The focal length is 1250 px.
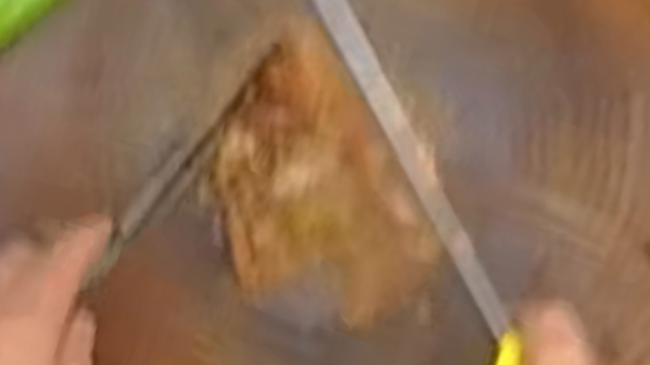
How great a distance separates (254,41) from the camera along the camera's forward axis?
1.937ft

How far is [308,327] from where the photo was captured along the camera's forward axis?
1.864ft

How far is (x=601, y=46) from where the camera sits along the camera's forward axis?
599mm

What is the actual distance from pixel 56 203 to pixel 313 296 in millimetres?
124

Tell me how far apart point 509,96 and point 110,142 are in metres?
0.19

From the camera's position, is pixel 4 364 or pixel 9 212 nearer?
pixel 4 364

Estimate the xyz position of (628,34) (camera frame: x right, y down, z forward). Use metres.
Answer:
(0.143, -0.071, 0.601)

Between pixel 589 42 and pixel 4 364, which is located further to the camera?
pixel 589 42

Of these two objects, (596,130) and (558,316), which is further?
(596,130)

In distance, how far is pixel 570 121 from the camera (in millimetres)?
593

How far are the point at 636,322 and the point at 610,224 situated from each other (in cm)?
4.5

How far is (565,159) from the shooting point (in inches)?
23.27

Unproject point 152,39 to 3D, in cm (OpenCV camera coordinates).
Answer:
(-8.0, -6.7, 57.6)

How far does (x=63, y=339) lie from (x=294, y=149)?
144 mm

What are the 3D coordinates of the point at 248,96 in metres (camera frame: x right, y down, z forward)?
(-0.035, -0.040, 0.575)

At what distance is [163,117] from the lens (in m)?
0.57

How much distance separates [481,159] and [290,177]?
3.62 inches

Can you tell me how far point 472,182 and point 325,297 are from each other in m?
0.09

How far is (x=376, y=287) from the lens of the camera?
1.878 ft

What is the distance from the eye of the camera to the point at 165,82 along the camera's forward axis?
57.5 cm

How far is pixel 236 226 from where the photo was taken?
22.38 inches
